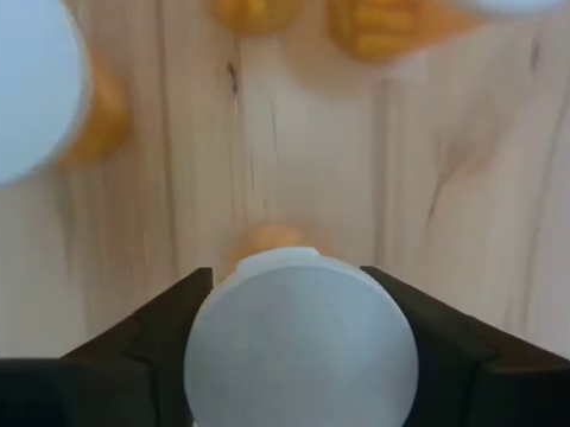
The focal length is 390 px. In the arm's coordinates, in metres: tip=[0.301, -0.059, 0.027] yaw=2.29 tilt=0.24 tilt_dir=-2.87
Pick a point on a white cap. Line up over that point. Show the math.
White cap: at (302, 351)
Where the gripper would land: (286, 280)
Gap right in the image ~ -0.003 m
Gap up in the image ~ -0.002 m
Image right, in the arm's axes = (cos(yaw), sin(yaw)) = (cos(2.29), sin(2.29)) = (-0.659, 0.752)
Image up, in the arm's axes = (-sin(yaw), cos(yaw)) = (-0.752, -0.659)
Move = gap right * image right + gap up * image up = -0.003 * (-0.659, 0.752) + (-0.002) * (-0.752, -0.659) = (0.003, -0.001) m
Target = tip + move = (0.301, -0.059) + (0.003, -0.001) = (0.304, -0.060) m
Distance to move = sqrt(0.003**2 + (-0.001)**2) = 0.003 m
Lined up already (within 0.02 m)? 0.003 < 0.02, so yes
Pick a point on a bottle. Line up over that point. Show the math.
Bottle: at (381, 29)
Where the gripper would land: (286, 280)
Gap right in the image ~ 0.036 m
Gap up in the image ~ 0.078 m
Image right, in the arm's axes = (cos(yaw), sin(yaw)) = (cos(2.29), sin(2.29)) = (-0.659, 0.752)
Image up, in the arm's axes = (-sin(yaw), cos(yaw)) = (-0.752, -0.659)
Move = gap right * image right + gap up * image up = 0.036 * (-0.659, 0.752) + 0.078 * (-0.752, -0.659) = (-0.082, -0.024) m
Target = tip + move = (0.301, -0.059) + (-0.082, -0.024) = (0.219, -0.083) m
Distance to move = sqrt((-0.082)**2 + (-0.024)**2) = 0.085 m
Lined up already (within 0.02 m)? 0.085 >= 0.02, so no
